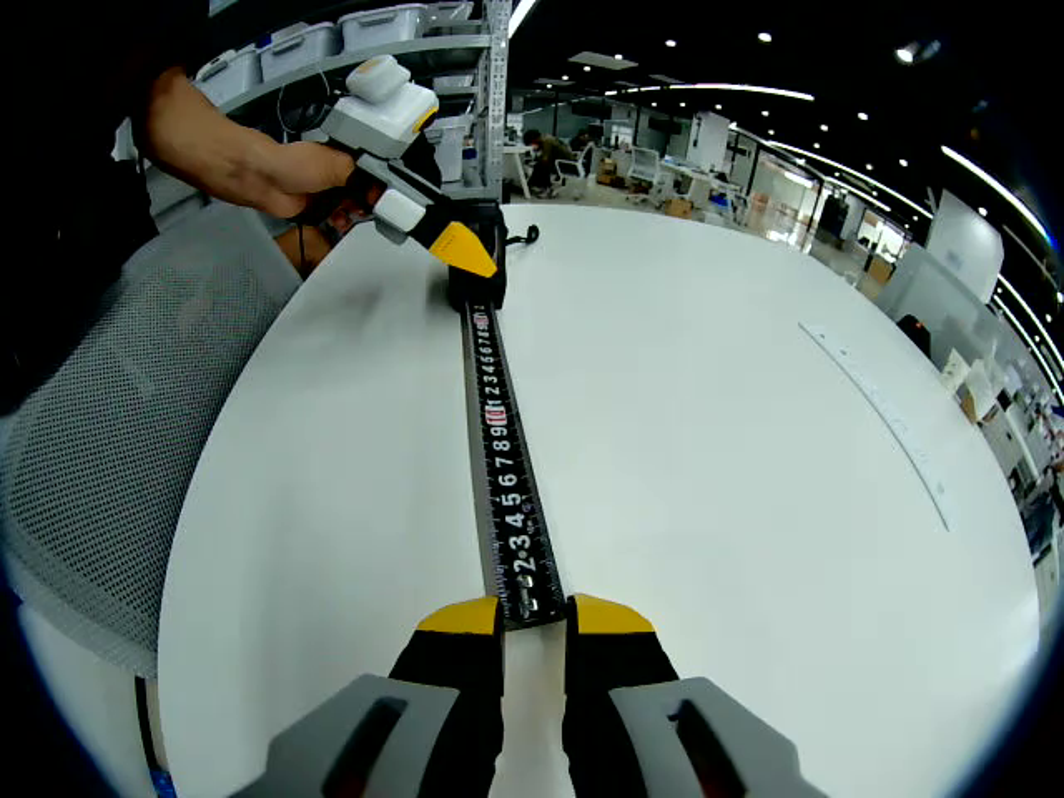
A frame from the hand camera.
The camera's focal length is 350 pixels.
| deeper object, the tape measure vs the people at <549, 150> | The people |
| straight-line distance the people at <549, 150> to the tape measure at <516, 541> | 3.97 metres |
